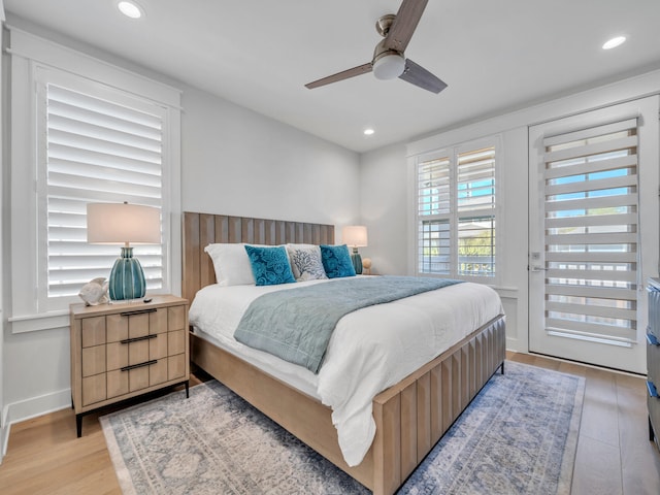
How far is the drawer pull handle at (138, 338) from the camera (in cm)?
202.3
